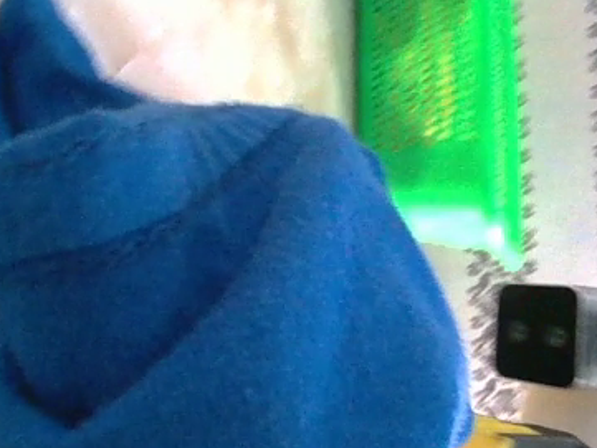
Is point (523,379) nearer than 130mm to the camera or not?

no

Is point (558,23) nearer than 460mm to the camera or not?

no

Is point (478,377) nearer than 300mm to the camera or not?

no

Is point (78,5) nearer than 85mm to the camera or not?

no

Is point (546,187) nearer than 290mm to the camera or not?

no

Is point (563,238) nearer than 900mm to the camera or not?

yes

